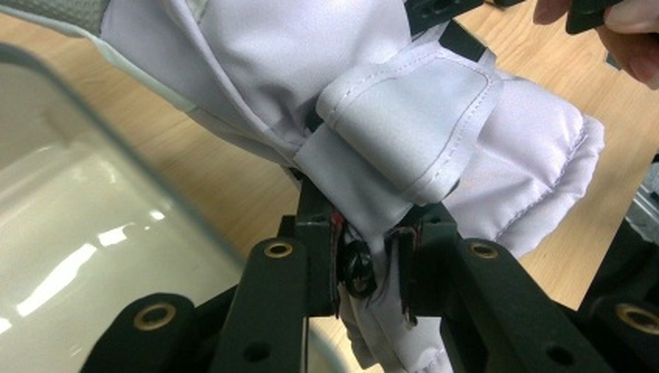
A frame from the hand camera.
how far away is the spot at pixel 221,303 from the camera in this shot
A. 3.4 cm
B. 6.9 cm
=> B
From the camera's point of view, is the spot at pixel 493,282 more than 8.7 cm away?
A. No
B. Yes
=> A
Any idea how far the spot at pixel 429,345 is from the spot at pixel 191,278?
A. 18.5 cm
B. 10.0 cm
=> A
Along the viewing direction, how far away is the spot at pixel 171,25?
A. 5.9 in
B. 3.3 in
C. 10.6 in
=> B
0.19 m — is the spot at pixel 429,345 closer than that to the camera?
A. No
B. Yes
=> B
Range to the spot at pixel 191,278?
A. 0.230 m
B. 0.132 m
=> A
